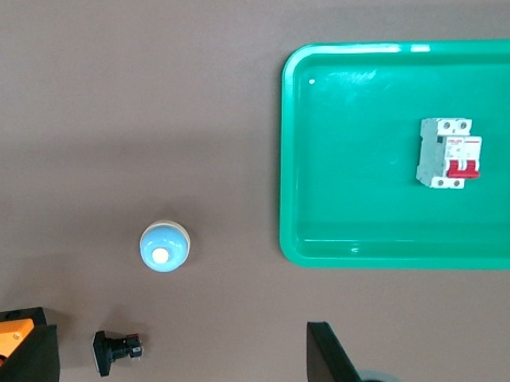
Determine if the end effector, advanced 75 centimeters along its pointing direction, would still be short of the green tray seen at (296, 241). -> no
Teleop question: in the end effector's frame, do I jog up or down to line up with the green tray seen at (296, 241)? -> down
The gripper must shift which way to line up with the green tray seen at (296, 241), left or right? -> right
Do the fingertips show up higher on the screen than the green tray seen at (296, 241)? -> no
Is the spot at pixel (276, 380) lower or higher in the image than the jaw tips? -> lower
